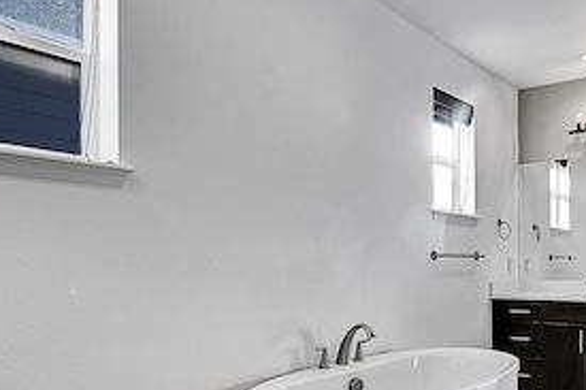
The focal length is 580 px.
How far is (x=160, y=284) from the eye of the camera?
2342 mm

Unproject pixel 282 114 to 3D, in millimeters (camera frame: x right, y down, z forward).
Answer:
(-16, -361, 2847)

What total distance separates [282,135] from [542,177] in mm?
2733

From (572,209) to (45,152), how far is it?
12.5 feet

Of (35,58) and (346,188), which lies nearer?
(35,58)

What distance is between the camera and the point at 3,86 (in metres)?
2.24

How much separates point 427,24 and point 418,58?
21cm

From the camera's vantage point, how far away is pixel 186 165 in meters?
2.48

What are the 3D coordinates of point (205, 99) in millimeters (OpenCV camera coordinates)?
(-312, -371, 2576)

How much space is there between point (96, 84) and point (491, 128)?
2998 millimetres

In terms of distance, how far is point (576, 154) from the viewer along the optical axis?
14.3 feet

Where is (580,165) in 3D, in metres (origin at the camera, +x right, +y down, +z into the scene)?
(2.34, -0.26, 4.39)

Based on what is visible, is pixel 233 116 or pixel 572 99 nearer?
pixel 233 116

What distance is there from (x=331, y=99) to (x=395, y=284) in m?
1.11

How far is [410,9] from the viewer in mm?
3513

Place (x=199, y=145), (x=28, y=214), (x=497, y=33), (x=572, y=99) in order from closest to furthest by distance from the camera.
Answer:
(x=28, y=214), (x=199, y=145), (x=497, y=33), (x=572, y=99)

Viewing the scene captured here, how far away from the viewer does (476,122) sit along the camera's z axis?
4.26 metres

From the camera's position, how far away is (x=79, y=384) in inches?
83.2

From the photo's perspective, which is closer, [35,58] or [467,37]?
[35,58]

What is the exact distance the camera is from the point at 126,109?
235cm

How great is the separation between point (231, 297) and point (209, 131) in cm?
69

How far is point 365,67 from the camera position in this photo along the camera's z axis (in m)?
3.31

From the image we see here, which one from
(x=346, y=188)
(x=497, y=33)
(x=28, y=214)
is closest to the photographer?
(x=28, y=214)
